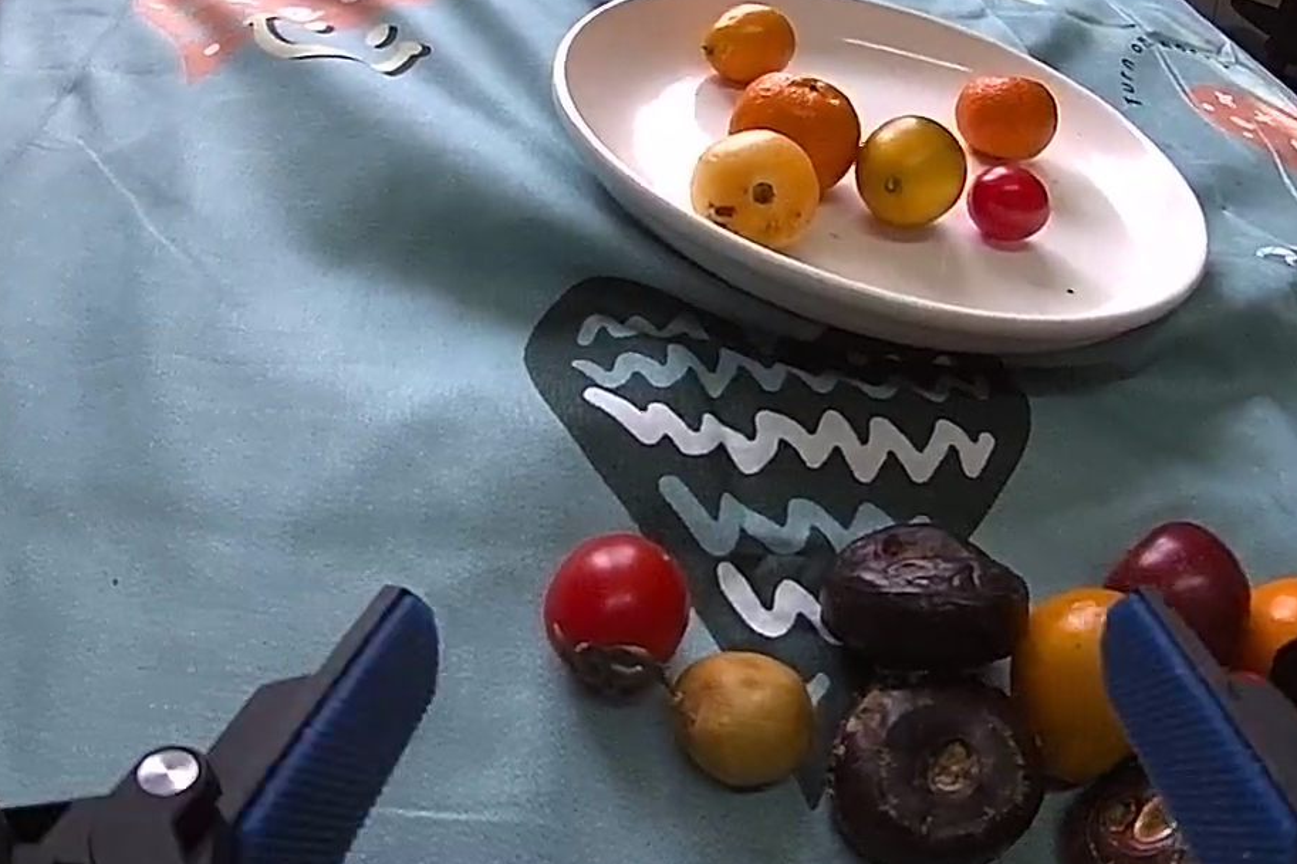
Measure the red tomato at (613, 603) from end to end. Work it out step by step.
Actual size ~ 2.9 cm
Opposite edges: (573, 551), (665, 670)
Size in the image = sqrt((665 - 573)**2 + (670 - 551)**2) = 150 px
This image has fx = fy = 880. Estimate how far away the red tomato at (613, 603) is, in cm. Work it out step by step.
Depth = focal length * actual size / size in the image = 880 * 2.9 / 150 = 17.0 cm
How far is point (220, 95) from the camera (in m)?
0.266
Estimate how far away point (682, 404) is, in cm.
22.0
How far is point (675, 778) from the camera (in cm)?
15.7
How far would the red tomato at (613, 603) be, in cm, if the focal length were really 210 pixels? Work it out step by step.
Depth = focal length * actual size / size in the image = 210 * 2.9 / 150 = 4.1 cm
